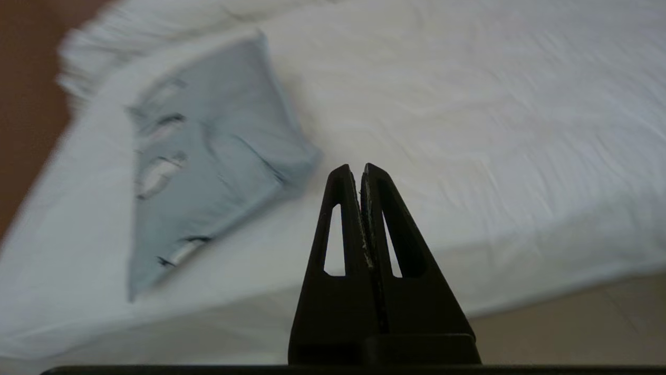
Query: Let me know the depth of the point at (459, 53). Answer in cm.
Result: about 86.3cm
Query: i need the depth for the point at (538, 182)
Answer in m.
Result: about 0.566m
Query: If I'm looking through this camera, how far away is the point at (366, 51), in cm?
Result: about 96.2cm
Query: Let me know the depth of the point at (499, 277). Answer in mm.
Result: about 597mm
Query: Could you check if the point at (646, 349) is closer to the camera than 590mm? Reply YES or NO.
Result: NO
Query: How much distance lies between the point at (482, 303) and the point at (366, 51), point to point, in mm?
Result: about 711mm
